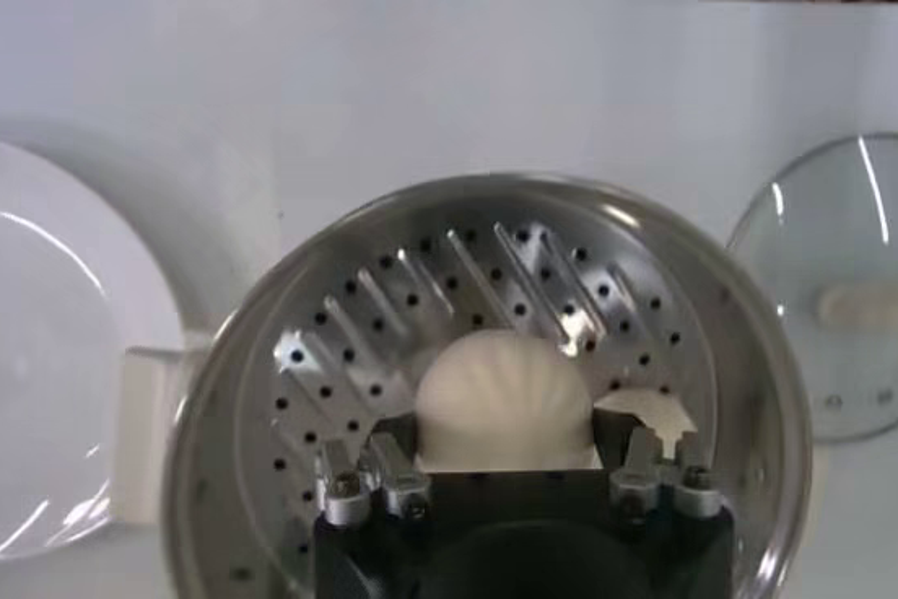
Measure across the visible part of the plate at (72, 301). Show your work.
Real span ≈ 27.4 cm
Opposite edges: (76, 181), (76, 539)
Apparent span = 539 - 181 = 358 px
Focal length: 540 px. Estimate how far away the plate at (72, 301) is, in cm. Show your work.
Distance = focal length × real span / apparent span = 540 × 27.4 / 358 = 41.3 cm
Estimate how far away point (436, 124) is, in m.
0.416
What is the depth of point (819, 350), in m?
0.501
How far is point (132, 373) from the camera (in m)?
0.232
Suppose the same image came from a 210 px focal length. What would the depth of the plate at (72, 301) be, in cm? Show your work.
Distance = focal length × real span / apparent span = 210 × 27.4 / 358 = 16.1 cm
